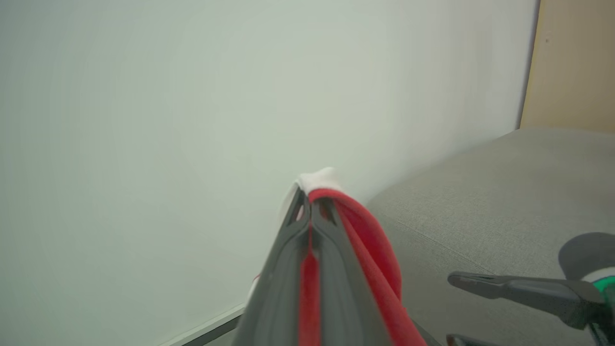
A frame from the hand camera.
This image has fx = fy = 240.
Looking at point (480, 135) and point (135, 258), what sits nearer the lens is point (135, 258).
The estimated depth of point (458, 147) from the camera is 40.4in.
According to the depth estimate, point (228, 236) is 23.0in from the camera.
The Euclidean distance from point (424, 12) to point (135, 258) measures 40.9in.
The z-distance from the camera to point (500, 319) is 14.2in.
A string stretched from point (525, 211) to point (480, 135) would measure 31.9in.
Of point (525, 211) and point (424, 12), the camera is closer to point (525, 211).
